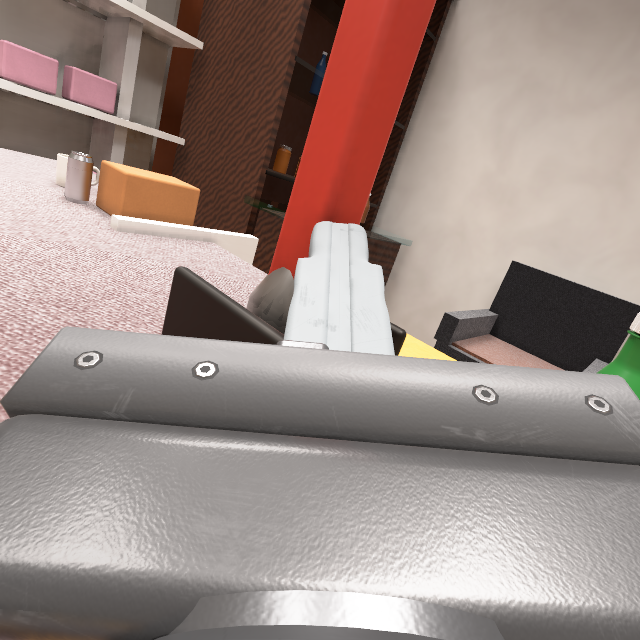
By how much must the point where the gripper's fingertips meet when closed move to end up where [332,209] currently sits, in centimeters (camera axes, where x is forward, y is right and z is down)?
(0.1, -0.2, -1.5)

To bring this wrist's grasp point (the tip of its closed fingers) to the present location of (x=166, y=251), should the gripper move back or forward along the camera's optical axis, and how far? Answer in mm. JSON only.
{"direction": "forward", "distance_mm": 788}

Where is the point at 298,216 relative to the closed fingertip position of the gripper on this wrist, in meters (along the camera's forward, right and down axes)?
(0.009, -0.016, -0.014)

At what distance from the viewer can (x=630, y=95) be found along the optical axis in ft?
6.755

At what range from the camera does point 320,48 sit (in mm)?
2959

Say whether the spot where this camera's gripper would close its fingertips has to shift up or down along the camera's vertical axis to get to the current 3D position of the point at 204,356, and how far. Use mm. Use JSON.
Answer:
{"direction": "down", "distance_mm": 36}

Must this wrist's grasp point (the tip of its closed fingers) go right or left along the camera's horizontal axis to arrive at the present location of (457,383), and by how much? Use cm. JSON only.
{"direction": "right", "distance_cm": 1.8}

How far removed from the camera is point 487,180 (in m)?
2.526

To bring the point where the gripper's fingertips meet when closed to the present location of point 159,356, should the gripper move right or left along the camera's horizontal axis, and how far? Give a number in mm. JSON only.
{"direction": "left", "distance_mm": 36}

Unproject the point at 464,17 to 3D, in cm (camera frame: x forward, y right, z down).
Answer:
(257.0, 91.5, -191.6)

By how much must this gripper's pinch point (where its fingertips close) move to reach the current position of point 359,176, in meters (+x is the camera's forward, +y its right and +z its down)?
(0.003, 0.009, -0.028)

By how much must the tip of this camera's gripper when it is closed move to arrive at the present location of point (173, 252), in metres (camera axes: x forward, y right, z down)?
(0.799, -0.353, -0.130)

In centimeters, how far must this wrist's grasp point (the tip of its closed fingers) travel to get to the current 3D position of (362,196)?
2.7

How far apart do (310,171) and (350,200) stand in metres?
0.020

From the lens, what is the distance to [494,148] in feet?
8.172

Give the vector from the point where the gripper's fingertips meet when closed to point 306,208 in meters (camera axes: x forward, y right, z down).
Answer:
(0.006, -0.013, -0.016)

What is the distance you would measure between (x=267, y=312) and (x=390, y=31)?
11.3cm

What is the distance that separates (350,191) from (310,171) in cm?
1.8

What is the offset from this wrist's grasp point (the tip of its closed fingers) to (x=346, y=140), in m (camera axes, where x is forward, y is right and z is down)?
(-0.008, 0.003, -0.038)

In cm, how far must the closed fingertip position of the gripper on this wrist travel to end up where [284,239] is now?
2.8
